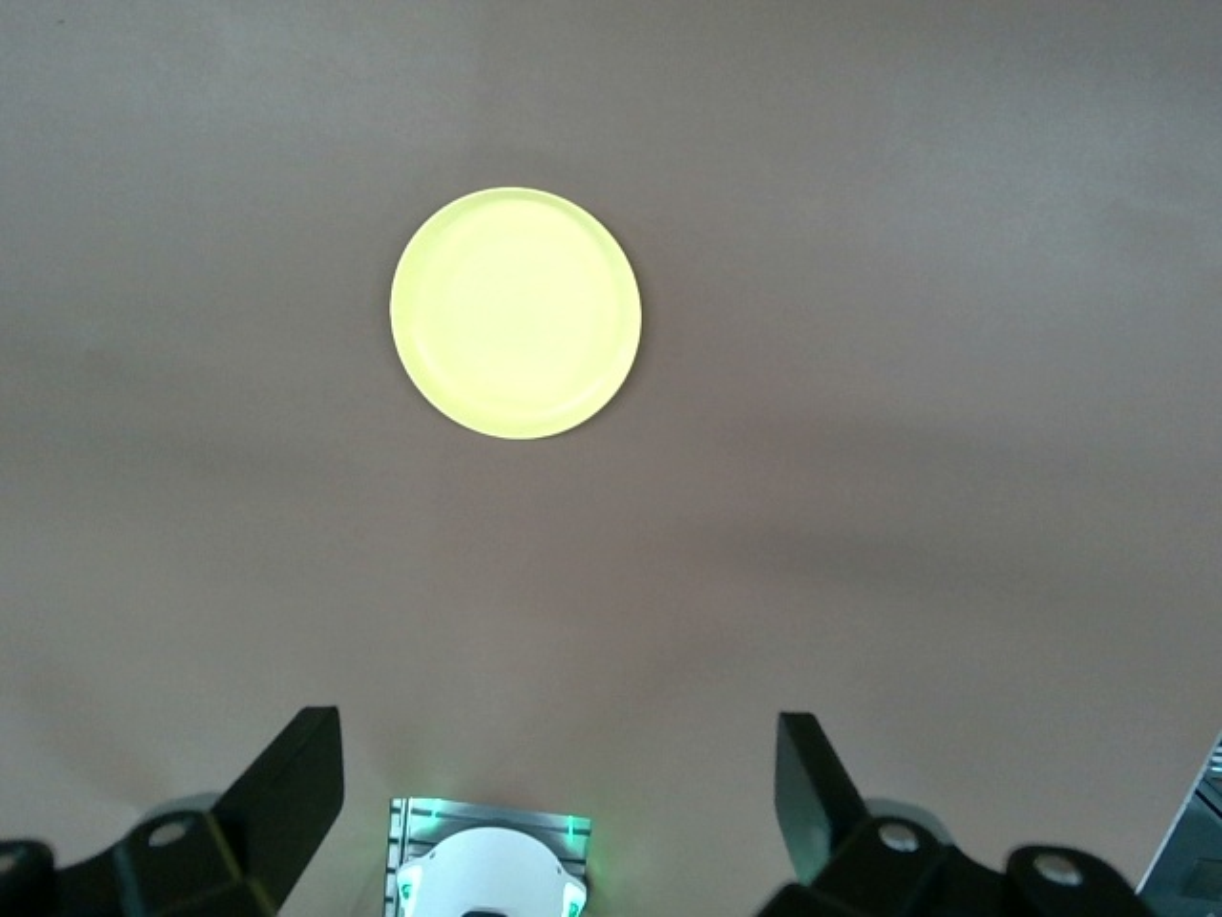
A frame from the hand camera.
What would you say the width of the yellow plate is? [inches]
7.3in
